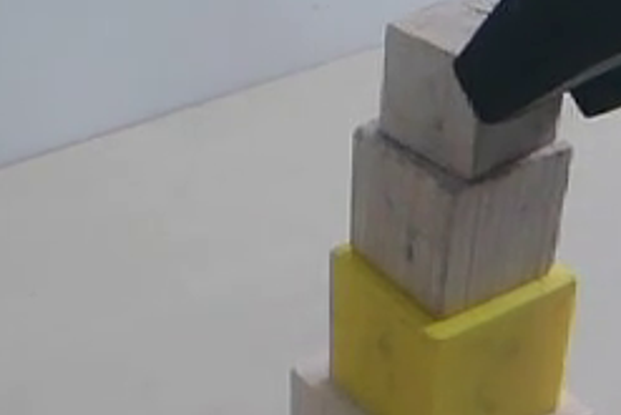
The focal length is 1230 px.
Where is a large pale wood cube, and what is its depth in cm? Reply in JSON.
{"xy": [456, 242], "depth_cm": 35.2}
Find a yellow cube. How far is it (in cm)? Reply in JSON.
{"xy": [451, 386], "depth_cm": 37.5}
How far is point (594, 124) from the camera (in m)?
0.701
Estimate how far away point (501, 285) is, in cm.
37.3
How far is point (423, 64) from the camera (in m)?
0.344
